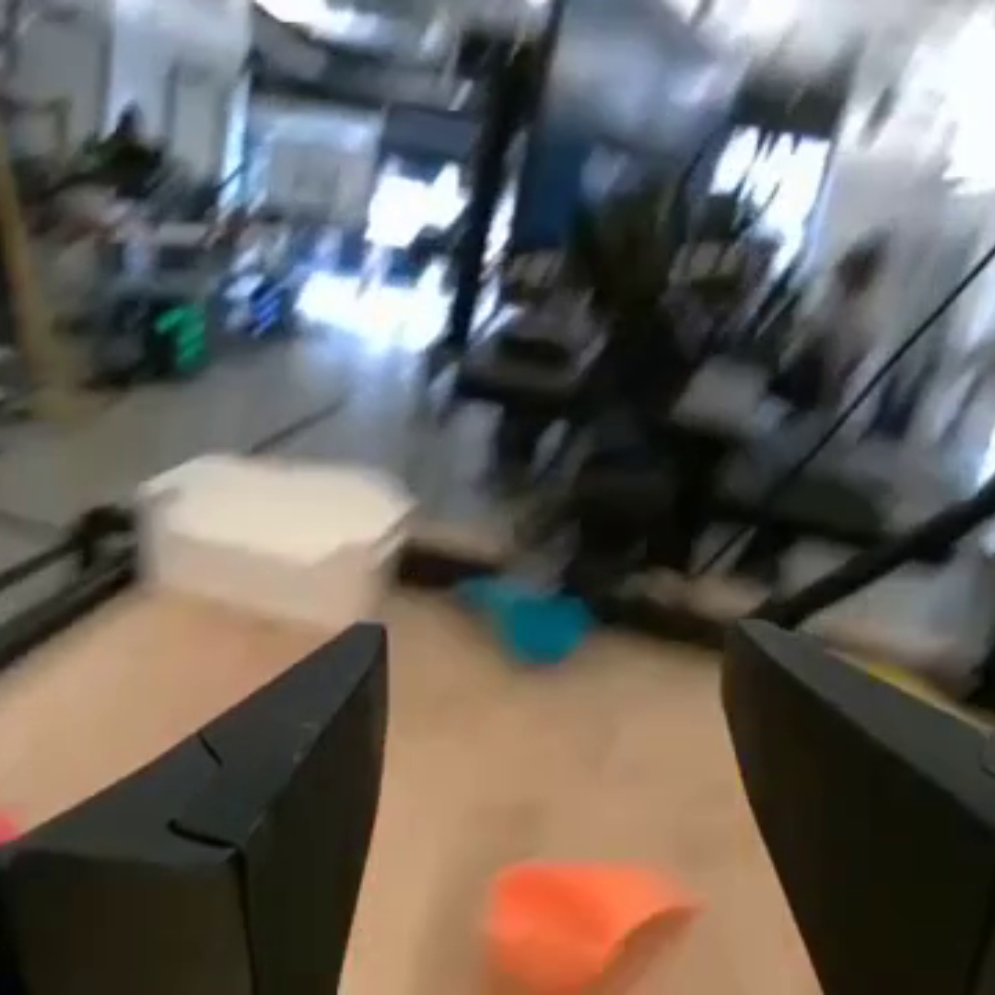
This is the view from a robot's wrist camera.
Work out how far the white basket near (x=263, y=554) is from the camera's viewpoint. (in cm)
Close to 68.2 cm.
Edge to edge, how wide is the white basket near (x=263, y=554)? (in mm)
About 202 mm.
